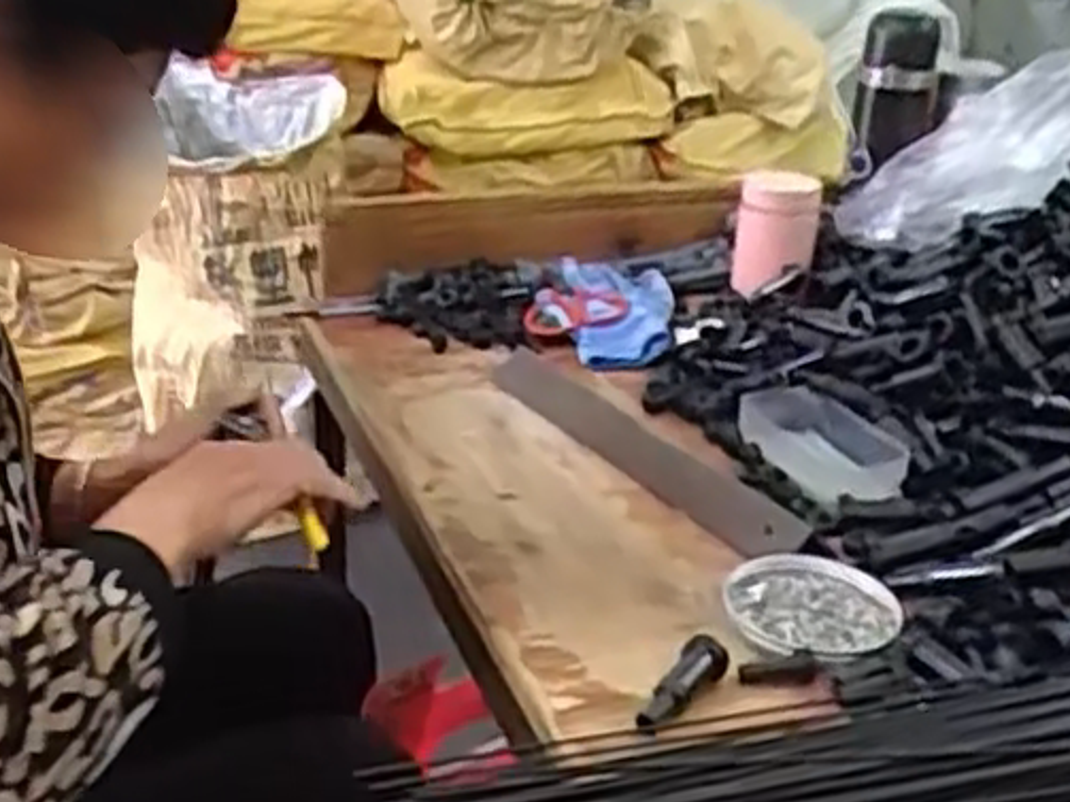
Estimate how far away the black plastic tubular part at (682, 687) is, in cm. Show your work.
Opposite edges: (712, 635), (645, 730)
True size ≈ 5.8 cm
Size in pixels = √((712 − 645)² + (730 − 635)²) = 116 px
Focal length ≈ 1370 px
Distance from the camera = focal length × true size ÷ size in pixels = 1370 × 5.8 ÷ 116 = 68.5 cm
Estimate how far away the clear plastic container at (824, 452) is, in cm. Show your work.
Opposite edges: (740, 396), (899, 495)
True size ≈ 12.3 cm
Size in pixels = √((899 − 740)² + (495 − 396)²) = 187 px
Distance from the camera = focal length × true size ÷ size in pixels = 1370 × 12.3 ÷ 187 = 90.1 cm
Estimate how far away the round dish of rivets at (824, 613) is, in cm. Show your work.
Opposite edges: (721, 598), (905, 616)
True size ≈ 10.1 cm
Size in pixels = √((905 − 721)² + (616 − 598)²) = 185 px
Distance from the camera = focal length × true size ÷ size in pixels = 1370 × 10.1 ÷ 185 = 74.8 cm
